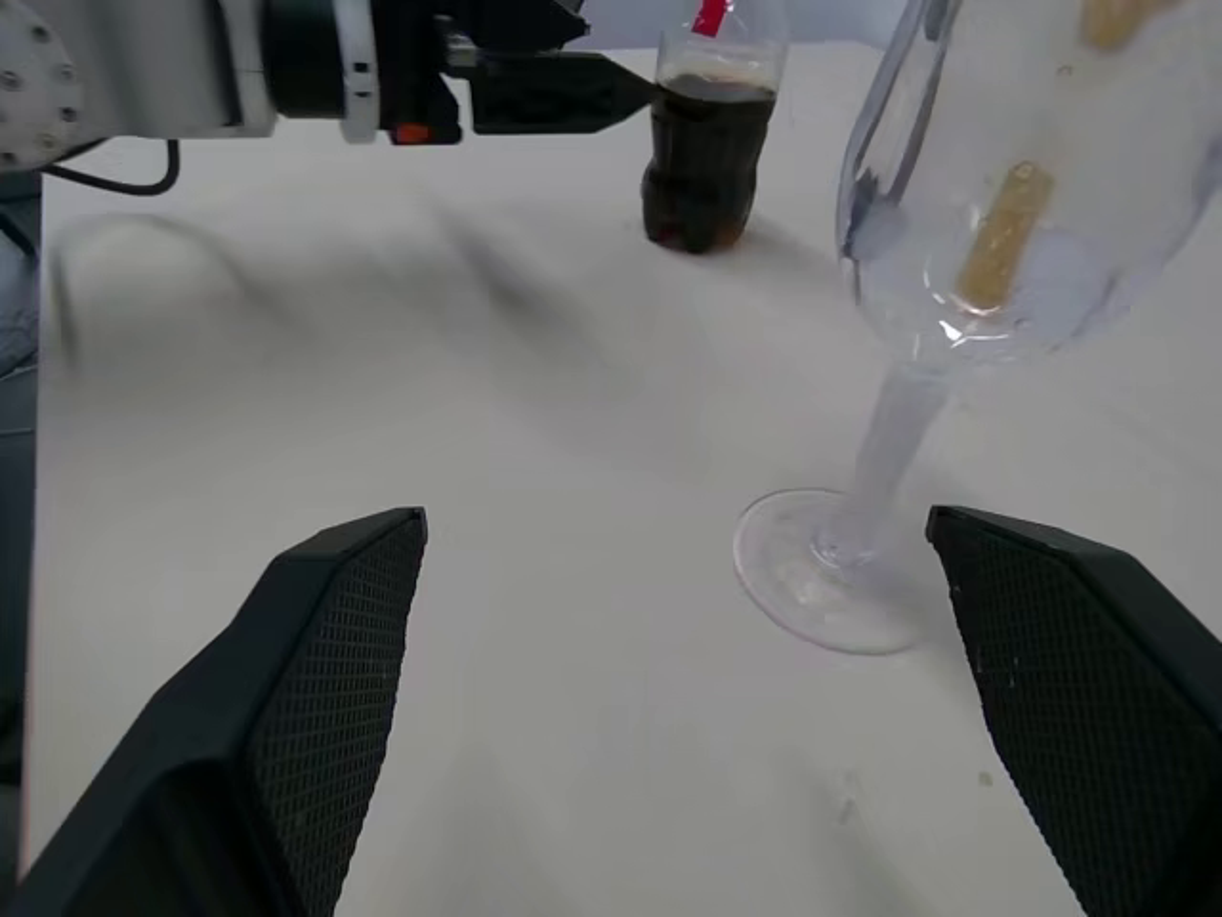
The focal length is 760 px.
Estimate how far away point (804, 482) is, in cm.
29.7
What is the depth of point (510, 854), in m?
0.181
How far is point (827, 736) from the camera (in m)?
0.217
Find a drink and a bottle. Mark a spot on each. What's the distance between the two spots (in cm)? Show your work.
Drink: pixel (711, 123), depth ≈ 36.5 cm
Bottle: pixel (722, 52), depth ≈ 35.3 cm
Difference in the image plane ≈ 2.8 cm
Depth difference = 36.5 - 35.3 = 1.2 cm
Total distance = √(difference in the image plane² + depth difference²) = √(2.8² + 1.2²) = 3.0 cm
